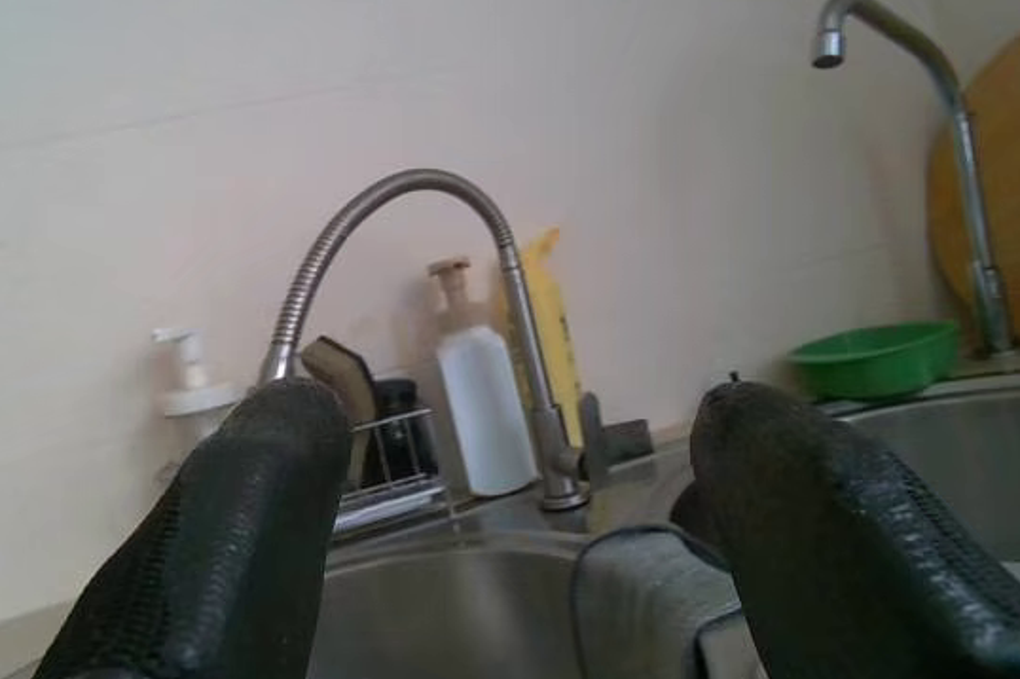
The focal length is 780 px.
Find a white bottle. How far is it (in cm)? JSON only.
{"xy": [474, 357], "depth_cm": 61.3}
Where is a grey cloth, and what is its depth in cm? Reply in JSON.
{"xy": [647, 598], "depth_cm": 40.1}
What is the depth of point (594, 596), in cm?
44.9
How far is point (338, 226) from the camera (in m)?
0.47
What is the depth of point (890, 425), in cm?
63.6
